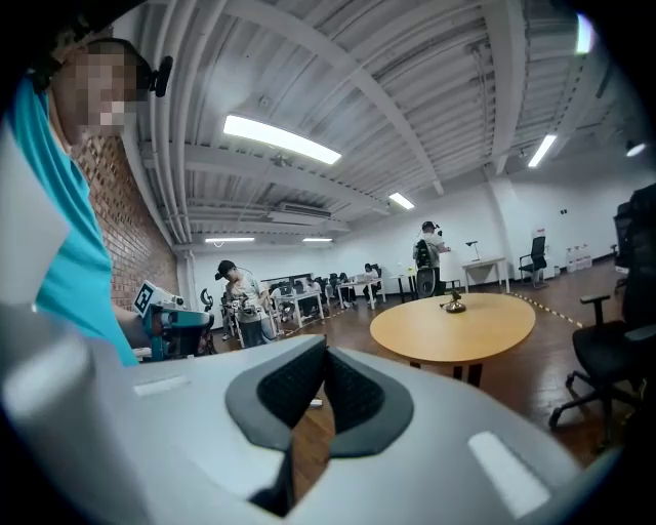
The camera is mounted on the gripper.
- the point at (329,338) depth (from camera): 2.567 m
